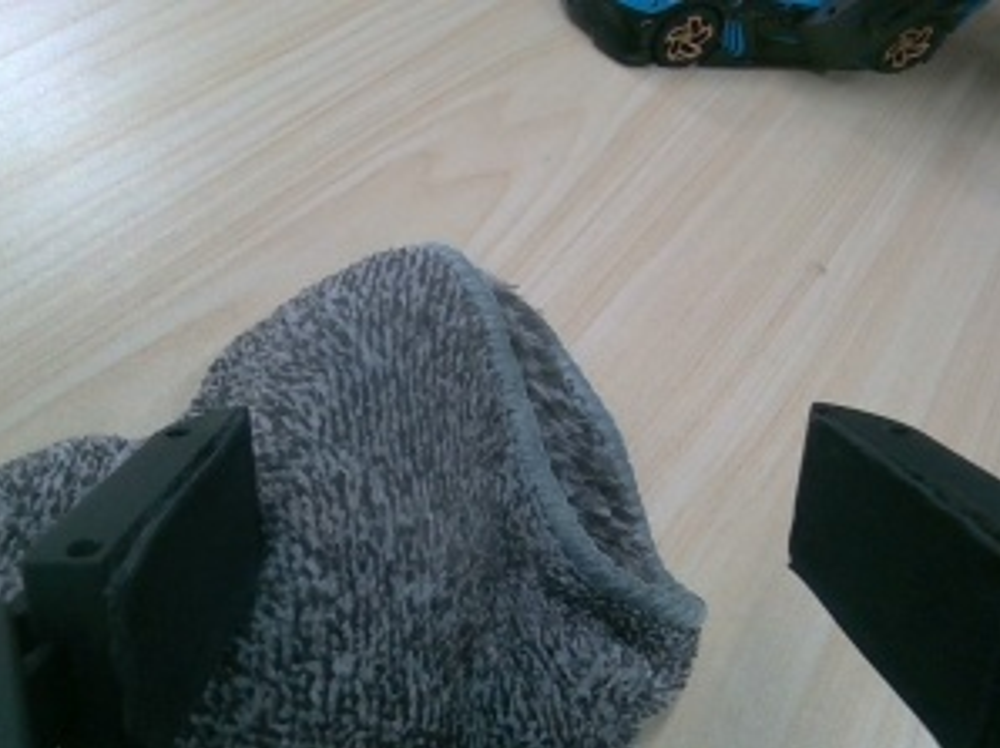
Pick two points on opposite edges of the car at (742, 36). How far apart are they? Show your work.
Physical size ≈ 12.6 cm
Endpoints: (588, 36), (947, 36)
Size in the image = 947 - 588 = 359 px
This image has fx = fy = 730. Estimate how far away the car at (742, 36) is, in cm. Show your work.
Depth = focal length × physical size / size in the image = 730 × 12.6 / 359 = 25.6 cm
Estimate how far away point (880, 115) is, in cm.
25.5
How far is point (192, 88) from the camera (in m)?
0.210
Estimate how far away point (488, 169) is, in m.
0.210
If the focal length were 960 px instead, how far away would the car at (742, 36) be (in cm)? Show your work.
Depth = focal length × physical size / size in the image = 960 × 12.6 / 359 = 33.7 cm
